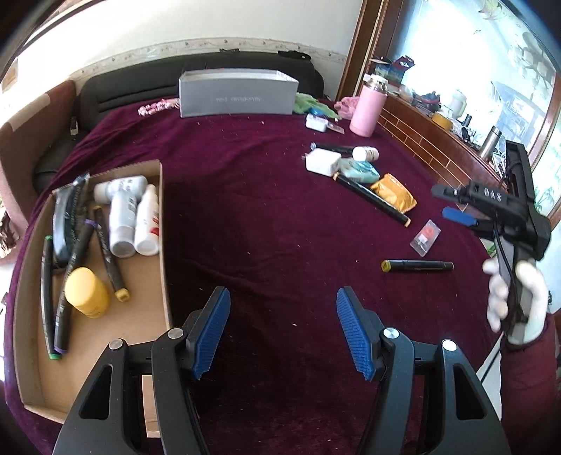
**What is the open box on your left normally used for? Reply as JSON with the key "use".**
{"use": "holding and sorting small items"}

**Which would the camera see as farther away: the spot at (350, 266) or the spot at (289, 344)?**
The spot at (350, 266).

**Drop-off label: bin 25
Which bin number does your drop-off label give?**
The label gives bin 25.

**Which of these is closer to the viewer: the spot at (153, 288) or the maroon-clothed bed at (245, 195)?**
The spot at (153, 288).

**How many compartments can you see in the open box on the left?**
The open box has two compartments.

**Is the spot at (345, 246) or the spot at (191, 311) the nearer one?**
The spot at (191, 311).

**I want to know how far the spot at (301, 108) is from the camera. Use millimeters.**
~526 mm.

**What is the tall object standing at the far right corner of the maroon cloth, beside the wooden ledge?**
A pink bottle

